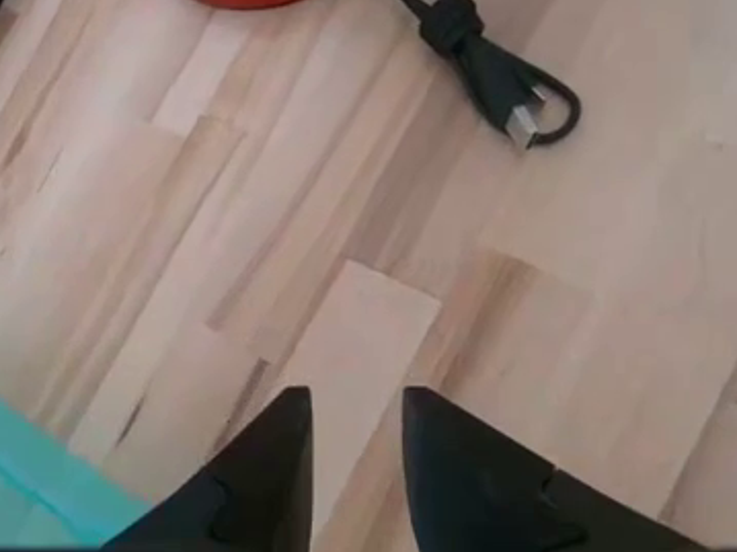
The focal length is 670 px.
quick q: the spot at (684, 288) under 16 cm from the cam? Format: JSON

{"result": false}

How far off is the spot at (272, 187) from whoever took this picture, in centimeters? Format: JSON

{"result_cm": 28}

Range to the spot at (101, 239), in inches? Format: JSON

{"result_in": 12}

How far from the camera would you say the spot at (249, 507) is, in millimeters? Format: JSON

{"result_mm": 64}

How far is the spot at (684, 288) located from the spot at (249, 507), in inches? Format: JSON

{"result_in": 8}

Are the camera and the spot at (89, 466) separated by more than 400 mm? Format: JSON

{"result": false}

